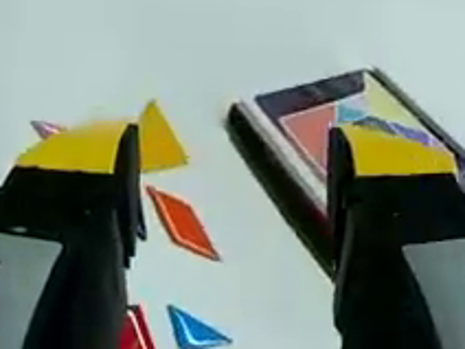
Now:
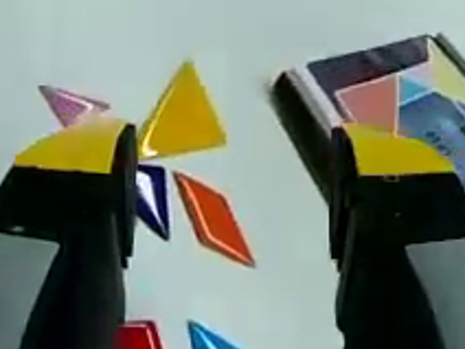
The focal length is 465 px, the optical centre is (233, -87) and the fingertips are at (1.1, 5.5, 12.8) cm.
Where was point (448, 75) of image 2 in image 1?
[384, 102]
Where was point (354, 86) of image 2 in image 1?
[296, 114]
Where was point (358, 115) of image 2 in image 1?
[301, 137]
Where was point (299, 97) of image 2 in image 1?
[249, 125]
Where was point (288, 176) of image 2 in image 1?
[245, 188]
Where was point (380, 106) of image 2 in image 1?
[319, 130]
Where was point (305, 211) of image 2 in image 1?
[264, 216]
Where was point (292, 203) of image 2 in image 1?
[251, 209]
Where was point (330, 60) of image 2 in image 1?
[274, 93]
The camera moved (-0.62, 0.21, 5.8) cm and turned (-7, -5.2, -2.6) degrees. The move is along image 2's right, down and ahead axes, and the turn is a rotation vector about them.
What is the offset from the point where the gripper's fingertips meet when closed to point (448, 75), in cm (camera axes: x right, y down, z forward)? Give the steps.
Same point in image 1: (384, 102)
Lens distortion: too large to triangulate
Depth ≈ 31.5 cm
Right of the camera ≈ 16.5 cm
Down from the camera ≈ 12.5 cm
Offset = (right, down, depth) - fingertips = (16.5, 12.5, 31.5) - (1.1, 5.5, 12.8) = (15.4, 7.0, 18.7) cm
Between the fingers? no
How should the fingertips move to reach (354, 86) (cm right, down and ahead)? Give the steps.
Same point in image 1: (296, 114)
Lens distortion: too large to triangulate
Depth ≈ 27.6 cm
Right of the camera ≈ 7.7 cm
Down from the camera ≈ 11.1 cm
Offset = (right, down, depth) - fingertips = (7.7, 11.1, 27.6) - (1.1, 5.5, 12.8) = (6.6, 5.6, 14.8) cm
Between the fingers? no
